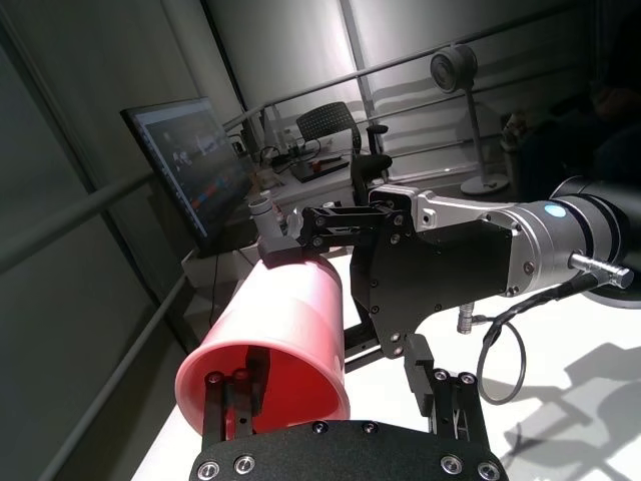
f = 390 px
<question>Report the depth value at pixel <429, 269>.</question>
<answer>roughly 21.7 centimetres</answer>
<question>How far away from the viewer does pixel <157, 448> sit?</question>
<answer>roughly 46.8 centimetres</answer>
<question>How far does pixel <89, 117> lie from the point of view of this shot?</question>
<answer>roughly 132.6 centimetres</answer>
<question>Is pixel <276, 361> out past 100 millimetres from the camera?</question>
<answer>yes</answer>
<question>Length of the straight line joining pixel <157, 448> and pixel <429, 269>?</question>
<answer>roughly 42.7 centimetres</answer>
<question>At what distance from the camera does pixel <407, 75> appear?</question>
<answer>roughly 304.3 centimetres</answer>
